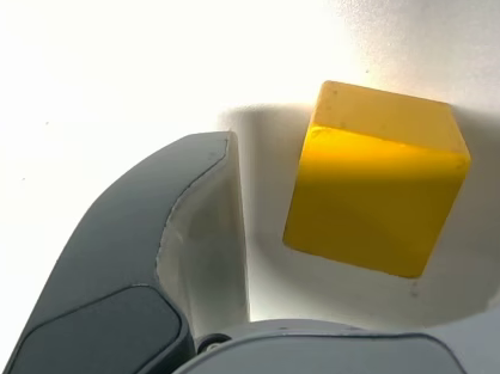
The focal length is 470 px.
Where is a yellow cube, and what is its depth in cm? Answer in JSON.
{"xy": [385, 155], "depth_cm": 11.5}
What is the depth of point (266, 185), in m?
0.175
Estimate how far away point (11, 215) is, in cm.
21.7
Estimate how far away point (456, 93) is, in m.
0.142
